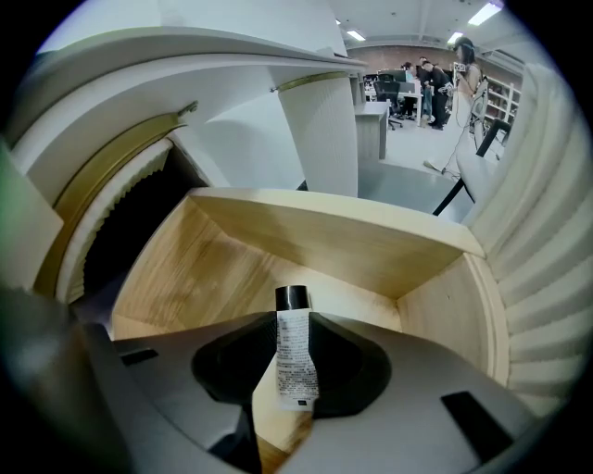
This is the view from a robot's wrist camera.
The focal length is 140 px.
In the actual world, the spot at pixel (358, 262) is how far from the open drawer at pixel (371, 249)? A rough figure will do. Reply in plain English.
Around 23 millimetres.

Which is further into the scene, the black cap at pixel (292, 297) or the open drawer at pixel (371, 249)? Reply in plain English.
Farther: the black cap

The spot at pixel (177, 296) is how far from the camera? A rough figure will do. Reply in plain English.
It's about 182 millimetres away.

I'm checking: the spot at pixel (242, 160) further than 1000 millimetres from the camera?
no

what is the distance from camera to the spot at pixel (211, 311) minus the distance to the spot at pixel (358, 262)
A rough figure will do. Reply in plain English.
75 millimetres behind.

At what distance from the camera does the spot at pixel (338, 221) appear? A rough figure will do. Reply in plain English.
Close to 73 millimetres.

